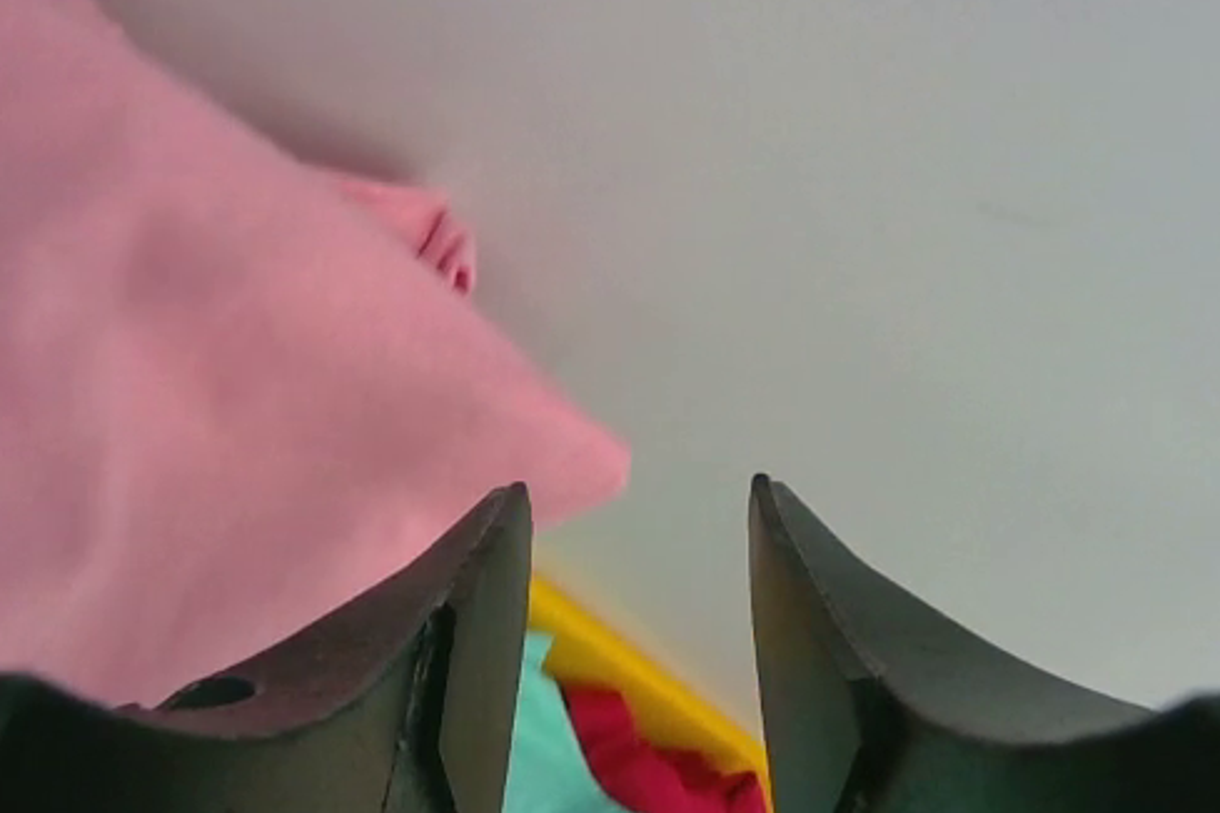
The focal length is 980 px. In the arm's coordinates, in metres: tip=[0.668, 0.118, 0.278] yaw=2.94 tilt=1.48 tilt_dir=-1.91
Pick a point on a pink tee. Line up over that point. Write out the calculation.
Pink tee: pixel (108, 357)
Spot straight below the gripper: (197, 623)
Offset right in the picture ≈ -0.039 m
Offset up in the picture ≈ 0.041 m
Picture right, in the arm's axes = (cos(yaw), sin(yaw)) = (cos(2.94), sin(2.94)) = (-0.980, 0.200)
Picture up, in the arm's axes = (-sin(yaw), cos(yaw)) = (-0.200, -0.980)
Move = offset right × picture right + offset up × picture up = -0.039 × (-0.980, 0.200) + 0.041 × (-0.200, -0.980) = (0.030, -0.048) m
Target = tip + move = (0.668, 0.118) + (0.030, -0.048) = (0.698, 0.070) m
Distance to move = √(0.030² + (-0.048)²) = 0.057 m
Already lined up (within 0.02 m)? 0.057 ≥ 0.02, so no
